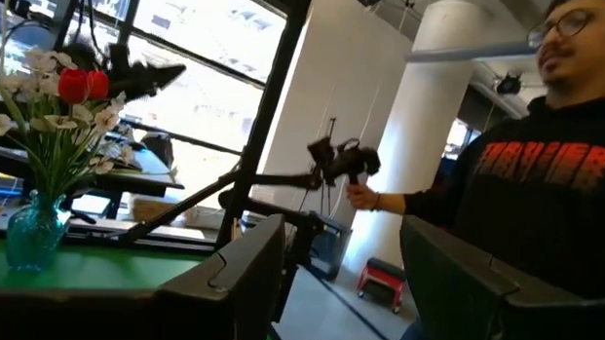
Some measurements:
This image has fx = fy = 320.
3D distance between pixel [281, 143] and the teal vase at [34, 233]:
2922 millimetres.
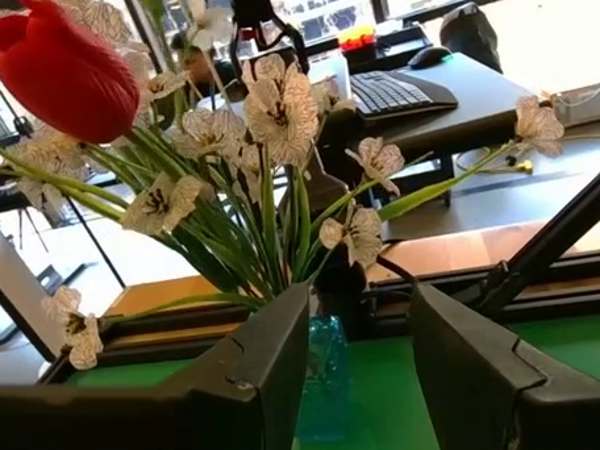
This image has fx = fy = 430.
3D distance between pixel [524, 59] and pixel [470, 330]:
3416 millimetres.
